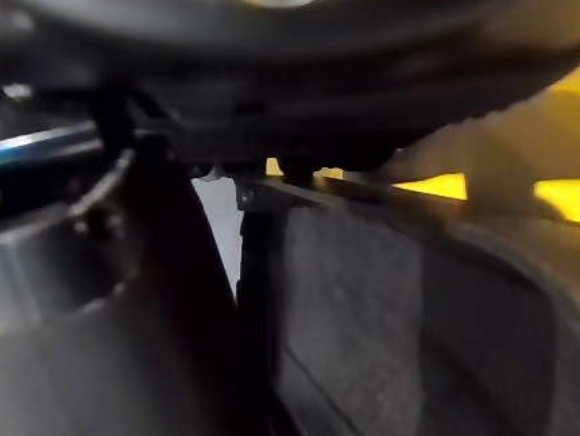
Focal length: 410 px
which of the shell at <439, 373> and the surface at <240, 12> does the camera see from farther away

the shell at <439, 373>

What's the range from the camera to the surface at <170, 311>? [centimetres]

~4.6 centimeters

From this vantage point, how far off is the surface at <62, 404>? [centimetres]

~5.1 centimeters

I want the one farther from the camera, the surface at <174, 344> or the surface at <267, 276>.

the surface at <267, 276>

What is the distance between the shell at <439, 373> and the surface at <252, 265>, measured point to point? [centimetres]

~9.2 centimeters

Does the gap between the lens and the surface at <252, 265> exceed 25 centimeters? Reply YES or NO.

NO

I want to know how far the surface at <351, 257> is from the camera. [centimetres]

~12.2 centimeters

